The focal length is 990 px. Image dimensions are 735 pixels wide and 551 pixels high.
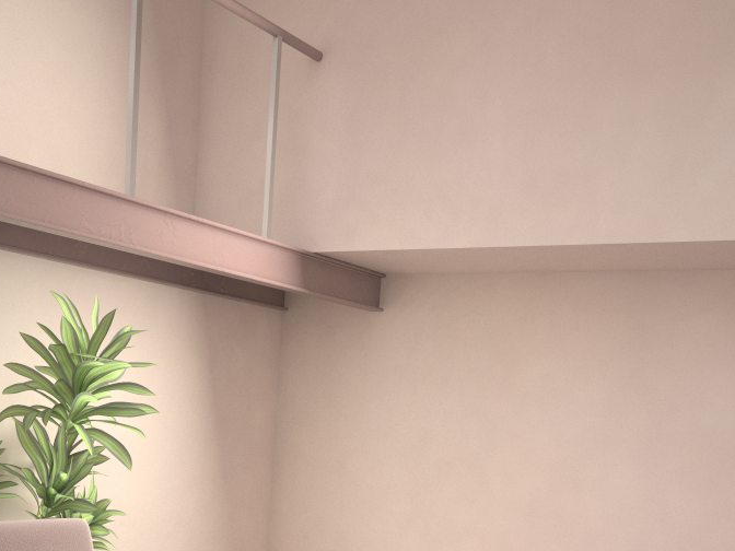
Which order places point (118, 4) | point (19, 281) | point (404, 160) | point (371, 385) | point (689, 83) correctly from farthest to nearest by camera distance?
point (371, 385) → point (118, 4) → point (404, 160) → point (19, 281) → point (689, 83)

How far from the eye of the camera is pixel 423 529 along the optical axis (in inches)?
214

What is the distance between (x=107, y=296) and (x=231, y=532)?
159 centimetres

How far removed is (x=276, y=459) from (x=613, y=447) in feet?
7.11

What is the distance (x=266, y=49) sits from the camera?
18.5 ft

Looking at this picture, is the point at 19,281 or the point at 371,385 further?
the point at 371,385

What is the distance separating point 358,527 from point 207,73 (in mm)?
2606

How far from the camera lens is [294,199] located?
540 centimetres

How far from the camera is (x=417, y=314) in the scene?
5.69 m

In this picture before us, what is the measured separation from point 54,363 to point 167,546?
1589mm

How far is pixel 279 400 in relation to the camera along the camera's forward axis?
6.14 m

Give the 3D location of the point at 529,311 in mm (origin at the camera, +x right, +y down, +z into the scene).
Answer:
(848, 182, 5305)

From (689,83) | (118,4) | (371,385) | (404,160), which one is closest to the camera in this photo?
(689,83)

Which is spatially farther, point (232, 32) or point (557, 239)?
point (232, 32)

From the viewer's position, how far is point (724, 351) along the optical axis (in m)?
4.70

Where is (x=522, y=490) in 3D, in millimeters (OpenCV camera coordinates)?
(818, 1104, 5144)

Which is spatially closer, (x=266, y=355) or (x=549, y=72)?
(x=549, y=72)

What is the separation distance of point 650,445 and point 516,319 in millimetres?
989

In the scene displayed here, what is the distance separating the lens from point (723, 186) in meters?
4.18

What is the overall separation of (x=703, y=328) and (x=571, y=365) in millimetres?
682

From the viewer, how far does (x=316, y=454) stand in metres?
5.92

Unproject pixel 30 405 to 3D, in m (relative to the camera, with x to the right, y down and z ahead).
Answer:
(-1.57, 0.59, 4.68)

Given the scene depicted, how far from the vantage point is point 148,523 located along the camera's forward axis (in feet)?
17.1
